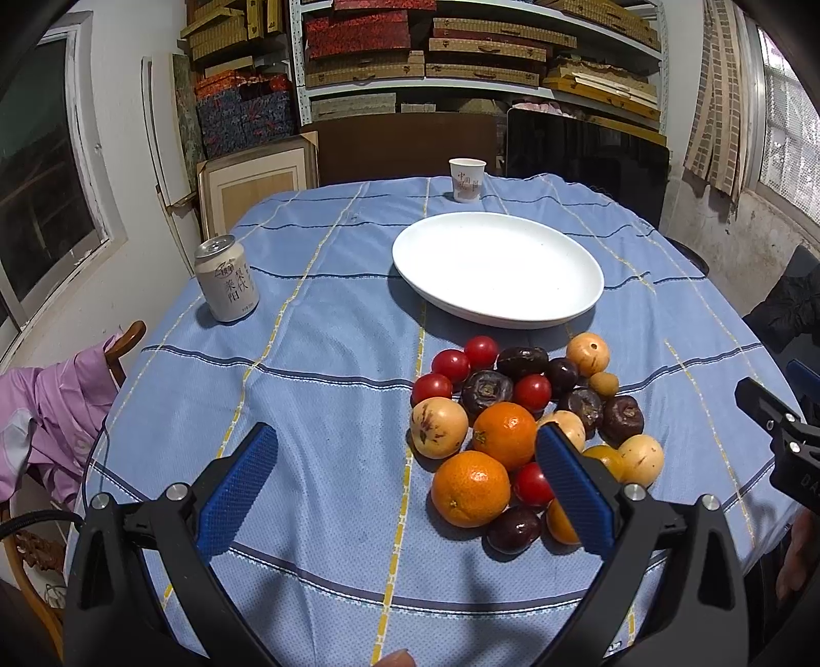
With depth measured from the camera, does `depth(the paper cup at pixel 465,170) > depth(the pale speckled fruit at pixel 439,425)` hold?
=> yes
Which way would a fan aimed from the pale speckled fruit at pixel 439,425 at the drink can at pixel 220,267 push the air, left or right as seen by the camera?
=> left
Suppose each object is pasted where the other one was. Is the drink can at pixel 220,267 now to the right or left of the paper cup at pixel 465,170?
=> right
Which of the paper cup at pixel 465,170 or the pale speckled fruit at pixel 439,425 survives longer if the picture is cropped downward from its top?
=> the pale speckled fruit
